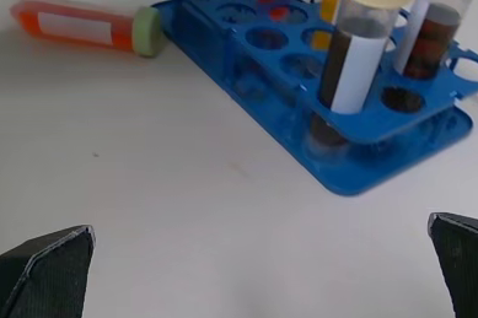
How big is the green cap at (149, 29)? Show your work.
Actual size ≈ 3.4 cm
Endpoints: (149, 7), (149, 57)
Apparent size = 57 - 7 = 50 px
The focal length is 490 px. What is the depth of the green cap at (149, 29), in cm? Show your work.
Distance = focal length · actual size / apparent size = 490 · 3.4 / 50 = 33.3 cm
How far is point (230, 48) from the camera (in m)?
0.32
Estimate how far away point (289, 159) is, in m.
0.30
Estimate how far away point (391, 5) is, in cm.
22.4
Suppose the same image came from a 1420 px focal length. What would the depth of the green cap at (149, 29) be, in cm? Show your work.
Distance = focal length · actual size / apparent size = 1420 · 3.4 / 50 = 96.6 cm
